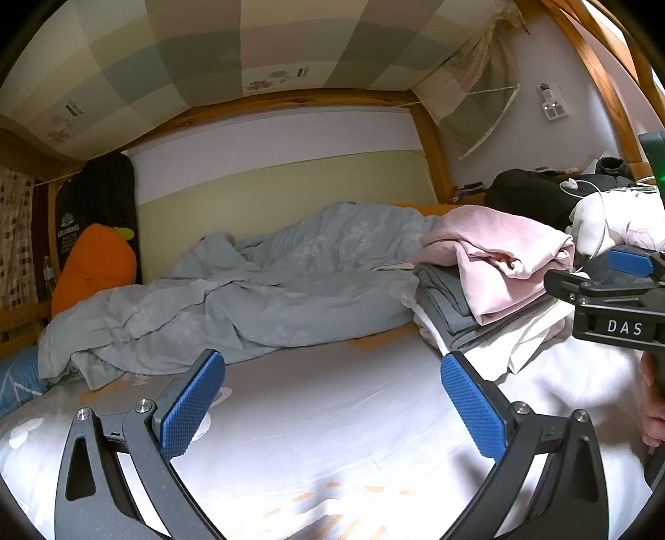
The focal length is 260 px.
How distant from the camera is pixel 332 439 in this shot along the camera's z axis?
202 mm

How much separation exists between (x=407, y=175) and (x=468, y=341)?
110.4 centimetres

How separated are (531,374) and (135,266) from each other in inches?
46.47

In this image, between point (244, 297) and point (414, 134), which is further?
point (414, 134)

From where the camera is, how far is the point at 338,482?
14.7 cm

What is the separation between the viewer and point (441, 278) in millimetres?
290

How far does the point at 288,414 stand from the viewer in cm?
25.9

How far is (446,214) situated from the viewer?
34.7 cm

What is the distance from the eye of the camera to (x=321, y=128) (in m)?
1.019

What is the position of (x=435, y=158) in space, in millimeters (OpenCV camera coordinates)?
(532, -610, 1123)

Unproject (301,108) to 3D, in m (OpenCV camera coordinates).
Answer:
(-0.138, -0.772, 0.976)

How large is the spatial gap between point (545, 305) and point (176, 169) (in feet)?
3.983

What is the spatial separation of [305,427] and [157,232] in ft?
3.263

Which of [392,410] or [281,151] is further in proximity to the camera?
[281,151]

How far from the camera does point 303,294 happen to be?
19.60 inches

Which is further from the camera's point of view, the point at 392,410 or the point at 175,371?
the point at 175,371

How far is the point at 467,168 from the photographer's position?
97.8cm
